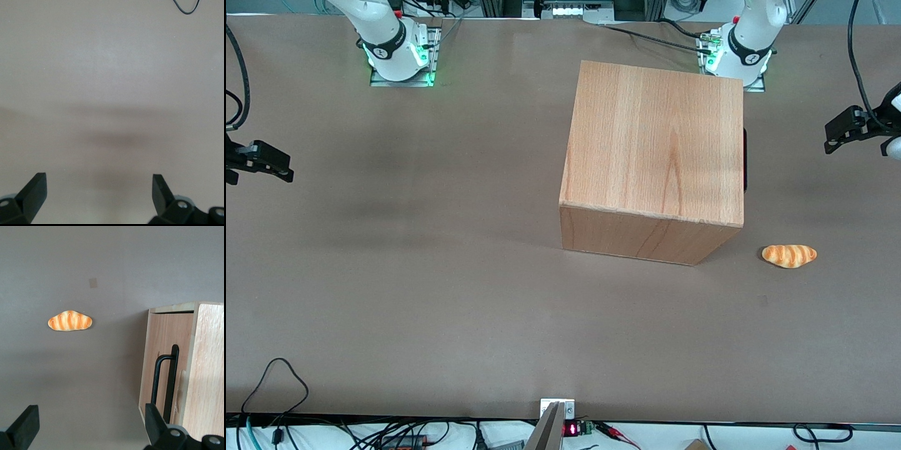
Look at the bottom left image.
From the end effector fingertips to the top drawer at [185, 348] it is 19.7 centimetres.
